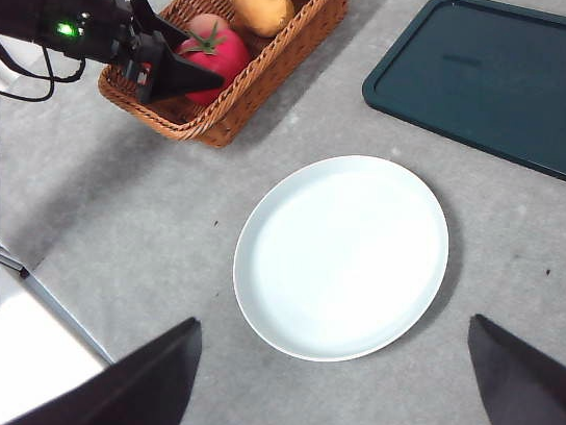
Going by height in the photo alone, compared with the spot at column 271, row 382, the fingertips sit higher.
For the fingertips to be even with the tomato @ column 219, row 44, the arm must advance 0.409 m.
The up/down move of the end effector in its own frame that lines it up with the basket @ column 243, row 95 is 0.016 m up.
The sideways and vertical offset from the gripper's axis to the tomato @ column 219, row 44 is 0.118 m left and 0.064 m up.
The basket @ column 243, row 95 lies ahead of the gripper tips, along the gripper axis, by 0.384 m.
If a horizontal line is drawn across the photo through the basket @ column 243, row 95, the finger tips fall below it.
